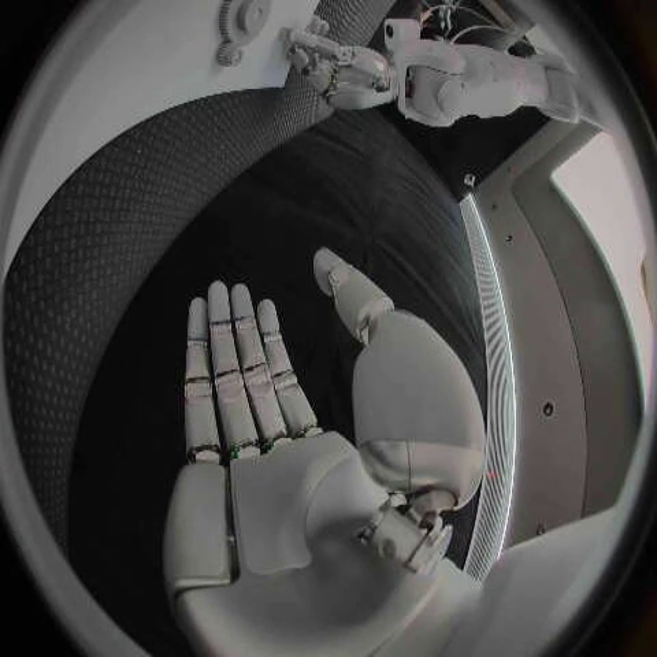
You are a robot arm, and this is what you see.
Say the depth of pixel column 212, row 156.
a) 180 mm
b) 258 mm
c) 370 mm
a
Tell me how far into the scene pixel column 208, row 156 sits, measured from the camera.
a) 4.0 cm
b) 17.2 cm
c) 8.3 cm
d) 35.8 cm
b
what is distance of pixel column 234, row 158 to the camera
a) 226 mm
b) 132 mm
a
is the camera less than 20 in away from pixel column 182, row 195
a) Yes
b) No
a
